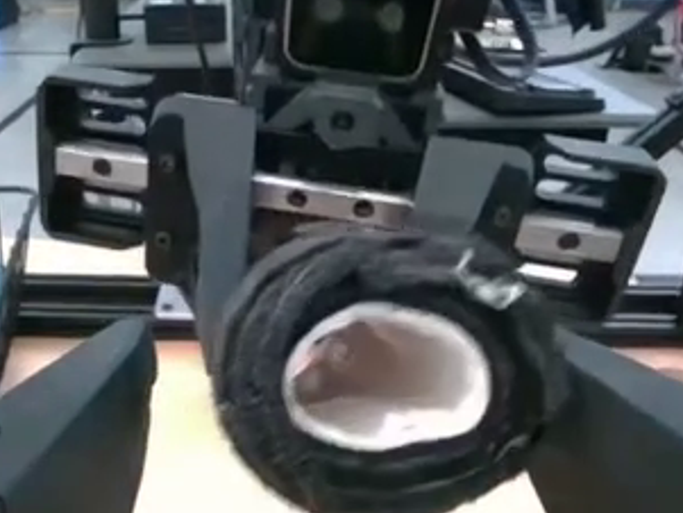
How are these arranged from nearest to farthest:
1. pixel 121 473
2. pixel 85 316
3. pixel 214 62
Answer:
pixel 121 473 < pixel 85 316 < pixel 214 62

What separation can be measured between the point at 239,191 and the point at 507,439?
111 mm

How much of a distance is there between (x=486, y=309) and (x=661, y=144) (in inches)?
20.33

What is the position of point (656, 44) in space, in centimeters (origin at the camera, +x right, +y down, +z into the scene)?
(208.6, -142.3, 505.6)

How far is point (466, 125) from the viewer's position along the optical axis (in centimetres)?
96.1

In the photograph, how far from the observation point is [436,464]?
0.311ft

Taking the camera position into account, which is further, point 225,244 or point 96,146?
point 96,146

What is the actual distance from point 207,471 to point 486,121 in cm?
65.5

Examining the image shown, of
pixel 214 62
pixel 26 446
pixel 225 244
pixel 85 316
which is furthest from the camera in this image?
pixel 214 62

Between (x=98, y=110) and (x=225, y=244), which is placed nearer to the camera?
(x=225, y=244)

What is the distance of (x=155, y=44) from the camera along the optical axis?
37.14 inches

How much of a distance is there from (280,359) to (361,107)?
137mm

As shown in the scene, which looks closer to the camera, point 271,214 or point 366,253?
point 366,253

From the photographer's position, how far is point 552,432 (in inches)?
3.79

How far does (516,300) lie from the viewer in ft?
0.30

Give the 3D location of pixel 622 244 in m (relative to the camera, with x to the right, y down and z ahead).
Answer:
(0.081, -0.004, 0.225)

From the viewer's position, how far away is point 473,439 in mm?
95

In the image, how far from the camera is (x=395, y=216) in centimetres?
21.6

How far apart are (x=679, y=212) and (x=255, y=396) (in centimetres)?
322.7

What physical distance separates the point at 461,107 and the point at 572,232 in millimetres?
806

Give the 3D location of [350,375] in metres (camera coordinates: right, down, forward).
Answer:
(0.001, 0.015, 0.094)

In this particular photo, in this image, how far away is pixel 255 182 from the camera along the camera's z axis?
0.21m

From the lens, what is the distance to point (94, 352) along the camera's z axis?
8.9cm
